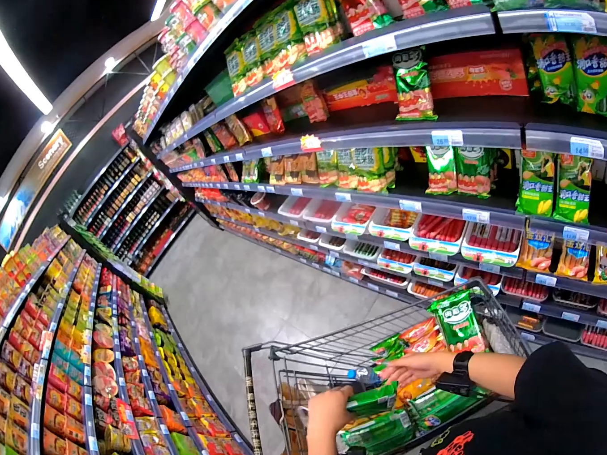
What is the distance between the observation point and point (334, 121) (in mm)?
980

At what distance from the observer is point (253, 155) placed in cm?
134.0

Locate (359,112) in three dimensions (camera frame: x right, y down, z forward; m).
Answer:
(0.190, -0.412, 0.916)

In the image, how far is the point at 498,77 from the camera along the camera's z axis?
0.469m

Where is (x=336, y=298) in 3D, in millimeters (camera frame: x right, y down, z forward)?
(233, 525, 1973)

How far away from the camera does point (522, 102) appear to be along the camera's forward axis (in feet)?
1.544

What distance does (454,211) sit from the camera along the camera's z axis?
73.9 cm

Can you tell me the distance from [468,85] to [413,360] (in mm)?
691

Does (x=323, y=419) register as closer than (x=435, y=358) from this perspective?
Yes

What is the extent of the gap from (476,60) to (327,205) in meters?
1.169

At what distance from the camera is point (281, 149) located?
44.23 inches

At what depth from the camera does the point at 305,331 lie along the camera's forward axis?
1852 mm

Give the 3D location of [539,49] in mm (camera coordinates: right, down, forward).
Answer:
(488, -394, 331)

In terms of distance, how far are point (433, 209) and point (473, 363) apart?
519 mm

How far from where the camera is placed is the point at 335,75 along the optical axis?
2.914ft

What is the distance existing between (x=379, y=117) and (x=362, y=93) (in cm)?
10.4

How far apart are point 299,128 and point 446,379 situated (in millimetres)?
1056

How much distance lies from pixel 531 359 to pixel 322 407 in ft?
1.161

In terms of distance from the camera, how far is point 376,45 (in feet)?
1.545
